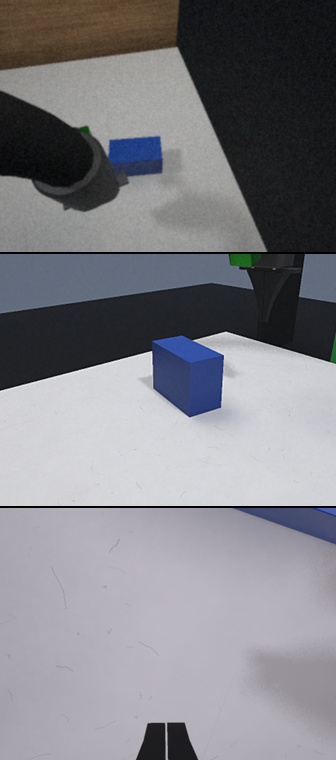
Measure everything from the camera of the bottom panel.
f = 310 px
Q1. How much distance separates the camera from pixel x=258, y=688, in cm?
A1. 24.6 cm

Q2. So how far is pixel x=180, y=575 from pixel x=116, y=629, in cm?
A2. 6.0 cm

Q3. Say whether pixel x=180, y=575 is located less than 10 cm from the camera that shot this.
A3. no

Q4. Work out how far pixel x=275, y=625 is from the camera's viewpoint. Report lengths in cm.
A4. 22.9 cm

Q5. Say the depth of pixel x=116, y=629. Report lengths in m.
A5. 0.228 m

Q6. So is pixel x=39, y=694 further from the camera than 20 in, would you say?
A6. no

